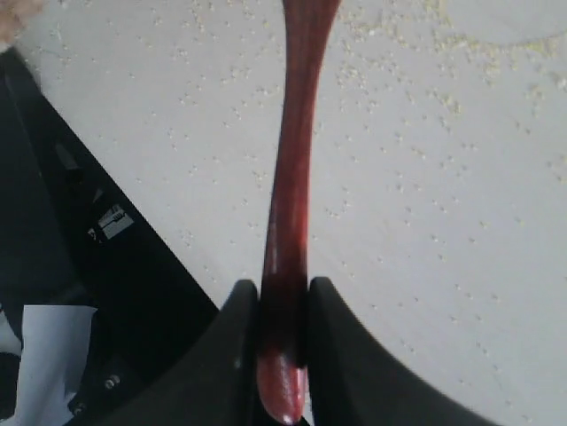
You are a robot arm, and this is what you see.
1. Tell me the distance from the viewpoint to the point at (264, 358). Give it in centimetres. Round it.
11 centimetres or so.
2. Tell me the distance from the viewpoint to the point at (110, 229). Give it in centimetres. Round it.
52 centimetres or so.
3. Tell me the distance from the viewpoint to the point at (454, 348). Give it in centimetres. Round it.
25 centimetres or so.
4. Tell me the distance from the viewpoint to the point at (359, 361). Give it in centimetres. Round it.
8 centimetres or so.
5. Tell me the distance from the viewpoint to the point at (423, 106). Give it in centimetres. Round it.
24 centimetres or so.
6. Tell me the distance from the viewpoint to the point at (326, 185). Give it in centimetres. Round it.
27 centimetres or so.
